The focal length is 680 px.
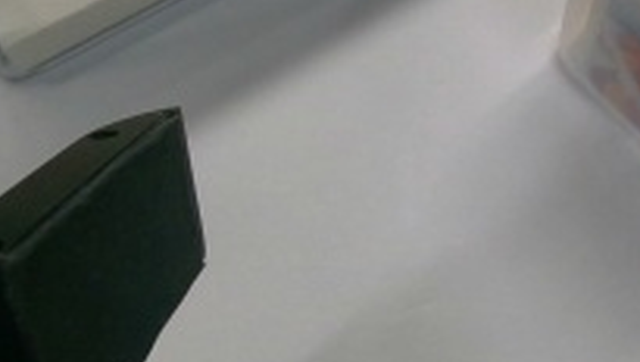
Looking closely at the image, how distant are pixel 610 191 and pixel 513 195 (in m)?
0.024

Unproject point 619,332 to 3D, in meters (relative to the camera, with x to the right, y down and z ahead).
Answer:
(0.066, 0.034, 0.140)

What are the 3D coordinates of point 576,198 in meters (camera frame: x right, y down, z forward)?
(0.062, 0.004, 0.157)

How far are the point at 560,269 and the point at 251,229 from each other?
2.85 inches

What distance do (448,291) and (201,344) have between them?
0.054 m

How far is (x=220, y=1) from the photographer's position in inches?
7.91

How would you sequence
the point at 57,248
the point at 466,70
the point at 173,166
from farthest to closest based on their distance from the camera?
the point at 466,70 → the point at 173,166 → the point at 57,248

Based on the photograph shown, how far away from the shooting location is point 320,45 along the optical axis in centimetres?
18.9

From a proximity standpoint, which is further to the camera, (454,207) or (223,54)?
(223,54)

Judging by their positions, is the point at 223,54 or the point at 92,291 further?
the point at 223,54

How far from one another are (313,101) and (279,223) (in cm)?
3.5

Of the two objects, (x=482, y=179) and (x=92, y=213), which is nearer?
(x=92, y=213)

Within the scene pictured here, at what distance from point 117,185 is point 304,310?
77mm

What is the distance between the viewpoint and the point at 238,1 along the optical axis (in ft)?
0.657

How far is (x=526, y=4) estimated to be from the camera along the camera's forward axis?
188 millimetres

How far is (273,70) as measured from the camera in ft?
0.613

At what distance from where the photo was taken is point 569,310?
5.69 inches

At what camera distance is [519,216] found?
15.7cm

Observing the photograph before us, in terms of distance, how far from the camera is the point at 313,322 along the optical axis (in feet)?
0.499

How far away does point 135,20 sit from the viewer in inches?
7.72

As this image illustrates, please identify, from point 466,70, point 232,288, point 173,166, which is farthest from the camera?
point 466,70

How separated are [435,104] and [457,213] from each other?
32mm

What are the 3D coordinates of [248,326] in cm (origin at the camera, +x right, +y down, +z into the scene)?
(-1.5, 3.1, 15.4)
